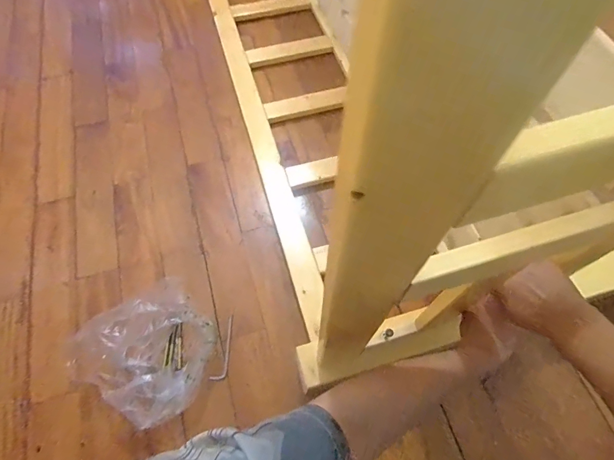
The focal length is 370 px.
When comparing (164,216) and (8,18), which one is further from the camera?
(8,18)

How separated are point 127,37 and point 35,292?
0.79 metres

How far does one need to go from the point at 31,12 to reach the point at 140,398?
1222 mm

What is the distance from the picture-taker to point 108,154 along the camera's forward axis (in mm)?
916

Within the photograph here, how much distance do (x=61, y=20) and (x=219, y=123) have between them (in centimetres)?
66.6

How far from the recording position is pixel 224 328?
0.72 meters

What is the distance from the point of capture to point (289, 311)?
743mm

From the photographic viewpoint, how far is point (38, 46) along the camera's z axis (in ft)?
3.51

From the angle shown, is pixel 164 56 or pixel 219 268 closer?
pixel 219 268

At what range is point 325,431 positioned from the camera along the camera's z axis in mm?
304

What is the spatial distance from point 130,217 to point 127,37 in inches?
24.58

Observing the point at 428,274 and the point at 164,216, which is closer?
the point at 428,274

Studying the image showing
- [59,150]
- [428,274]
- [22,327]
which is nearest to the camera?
[428,274]

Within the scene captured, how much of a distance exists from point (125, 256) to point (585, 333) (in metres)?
0.80

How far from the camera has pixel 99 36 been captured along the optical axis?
3.635 feet

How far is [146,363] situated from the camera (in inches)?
25.88

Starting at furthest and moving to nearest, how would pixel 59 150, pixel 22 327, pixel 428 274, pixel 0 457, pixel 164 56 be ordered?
pixel 164 56
pixel 59 150
pixel 22 327
pixel 0 457
pixel 428 274

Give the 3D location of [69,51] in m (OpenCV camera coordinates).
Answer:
(-0.693, -0.521, 1.076)

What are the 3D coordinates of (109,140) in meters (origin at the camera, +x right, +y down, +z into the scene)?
(-0.498, -0.227, 0.933)

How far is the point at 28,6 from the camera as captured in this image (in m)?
1.16

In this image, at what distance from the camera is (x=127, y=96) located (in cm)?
99.2

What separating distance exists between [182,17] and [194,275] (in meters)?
0.89

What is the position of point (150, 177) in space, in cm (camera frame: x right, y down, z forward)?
(-37.5, -12.6, 88.6)
